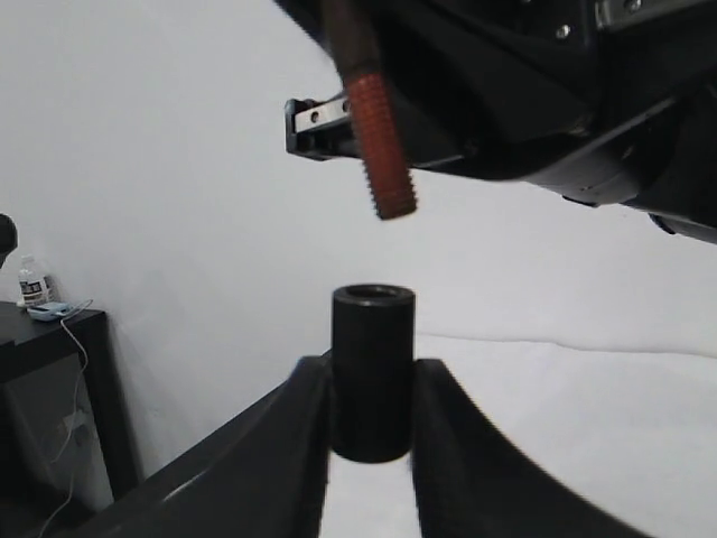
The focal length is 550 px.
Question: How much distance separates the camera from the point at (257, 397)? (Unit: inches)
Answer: It's roughly 45.5 inches from the lens.

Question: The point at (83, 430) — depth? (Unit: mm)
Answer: Somewhere near 1476 millimeters.

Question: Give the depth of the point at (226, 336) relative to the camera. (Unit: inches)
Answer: Looks like 45.2 inches.

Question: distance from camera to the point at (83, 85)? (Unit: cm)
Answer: Somewhere near 112.7 centimeters.

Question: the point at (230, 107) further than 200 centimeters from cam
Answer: no

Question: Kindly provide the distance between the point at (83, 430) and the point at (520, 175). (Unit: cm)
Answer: Best guess: 161.2 centimeters.

